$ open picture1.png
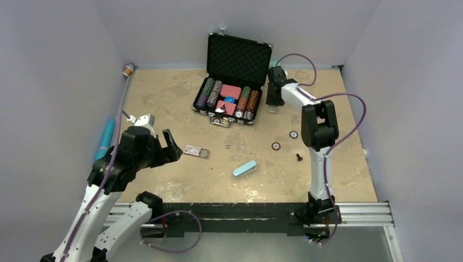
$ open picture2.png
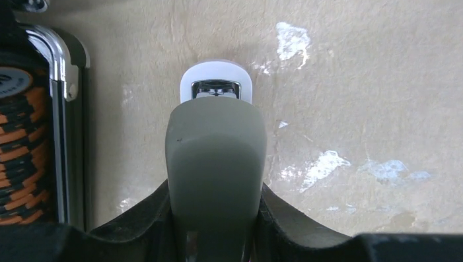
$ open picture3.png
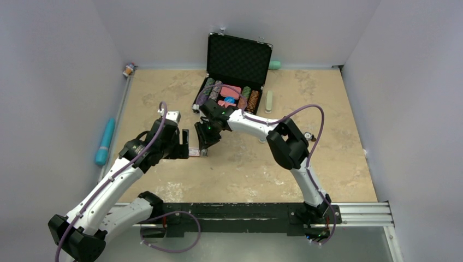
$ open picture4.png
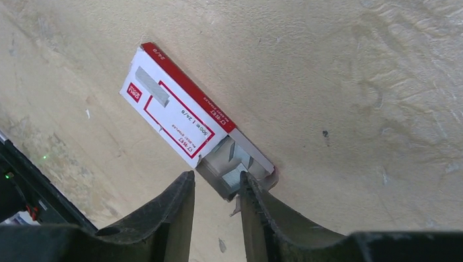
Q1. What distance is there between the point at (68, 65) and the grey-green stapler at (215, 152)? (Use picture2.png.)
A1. Best guess: 2.9 in.

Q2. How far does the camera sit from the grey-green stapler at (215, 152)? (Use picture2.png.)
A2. Maybe 2.9 in.

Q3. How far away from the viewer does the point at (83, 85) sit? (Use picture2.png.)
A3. The camera is 5.0 in from the point at (83, 85).

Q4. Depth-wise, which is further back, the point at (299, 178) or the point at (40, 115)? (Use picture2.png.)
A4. The more distant is the point at (299, 178).

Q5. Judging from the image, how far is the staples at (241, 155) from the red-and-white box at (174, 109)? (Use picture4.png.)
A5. It comes to 1.8 in.

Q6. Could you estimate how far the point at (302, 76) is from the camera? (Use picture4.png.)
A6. I'd say 5.3 in.

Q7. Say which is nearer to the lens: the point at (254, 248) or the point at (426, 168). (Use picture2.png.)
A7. The point at (254, 248) is closer to the camera.

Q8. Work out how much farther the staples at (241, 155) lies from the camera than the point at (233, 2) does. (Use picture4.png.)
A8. It's 1.3 in deeper.

